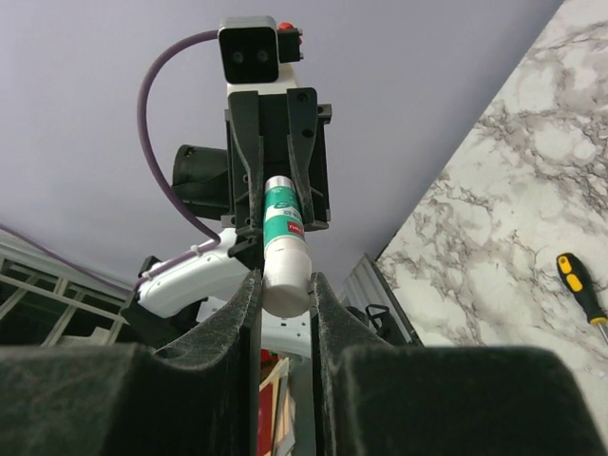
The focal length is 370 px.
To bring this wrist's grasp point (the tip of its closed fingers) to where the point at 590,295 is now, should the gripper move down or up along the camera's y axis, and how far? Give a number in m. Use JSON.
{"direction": "down", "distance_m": 0.049}

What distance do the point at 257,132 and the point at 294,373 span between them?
0.782 metres

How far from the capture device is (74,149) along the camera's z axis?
2.204 ft

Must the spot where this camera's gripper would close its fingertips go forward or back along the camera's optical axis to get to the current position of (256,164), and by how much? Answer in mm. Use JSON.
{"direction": "forward", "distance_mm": 71}

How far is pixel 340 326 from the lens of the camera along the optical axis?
0.089 metres

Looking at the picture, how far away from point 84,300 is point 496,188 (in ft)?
8.872

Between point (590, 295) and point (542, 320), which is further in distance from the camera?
point (542, 320)

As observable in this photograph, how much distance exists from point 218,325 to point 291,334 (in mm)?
460

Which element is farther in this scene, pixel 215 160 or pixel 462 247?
pixel 462 247

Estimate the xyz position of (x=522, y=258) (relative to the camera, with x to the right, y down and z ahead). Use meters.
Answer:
(0.286, 0.038, 0.492)

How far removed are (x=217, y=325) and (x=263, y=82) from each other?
0.775 feet

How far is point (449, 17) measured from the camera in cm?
66.4

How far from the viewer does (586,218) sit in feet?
1.432

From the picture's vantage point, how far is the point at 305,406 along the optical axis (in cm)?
80.9

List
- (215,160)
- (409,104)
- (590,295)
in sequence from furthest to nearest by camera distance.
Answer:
(409,104) > (590,295) > (215,160)

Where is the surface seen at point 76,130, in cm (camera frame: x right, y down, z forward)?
(-41.2, -17.9, 65.8)

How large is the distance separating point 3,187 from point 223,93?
44.7cm

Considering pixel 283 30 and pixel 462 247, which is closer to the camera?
pixel 283 30

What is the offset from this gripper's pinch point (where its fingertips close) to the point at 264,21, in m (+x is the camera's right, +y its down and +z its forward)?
(-0.024, -0.167, 0.112)

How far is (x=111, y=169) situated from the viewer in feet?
2.282

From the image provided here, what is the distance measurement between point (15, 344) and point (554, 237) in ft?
9.273

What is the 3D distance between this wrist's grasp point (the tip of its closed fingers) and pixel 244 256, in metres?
0.262

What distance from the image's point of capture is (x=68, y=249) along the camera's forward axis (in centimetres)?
75.4

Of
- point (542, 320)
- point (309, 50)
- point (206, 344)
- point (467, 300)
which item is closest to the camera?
point (206, 344)

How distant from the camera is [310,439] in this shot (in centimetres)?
74.2

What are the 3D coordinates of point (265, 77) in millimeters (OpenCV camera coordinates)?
(-31, -116, 281)

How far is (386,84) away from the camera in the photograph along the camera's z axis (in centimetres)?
70.1
